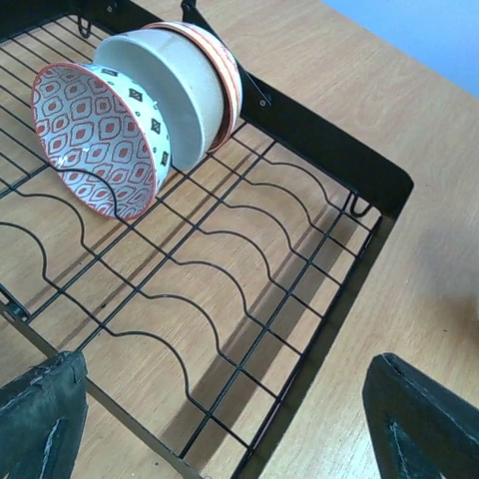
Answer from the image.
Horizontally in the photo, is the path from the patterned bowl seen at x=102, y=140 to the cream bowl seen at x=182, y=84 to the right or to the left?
Right.
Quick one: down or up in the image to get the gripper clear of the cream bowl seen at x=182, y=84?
Down.
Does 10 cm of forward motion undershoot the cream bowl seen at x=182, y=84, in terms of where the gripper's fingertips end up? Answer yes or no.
Yes.
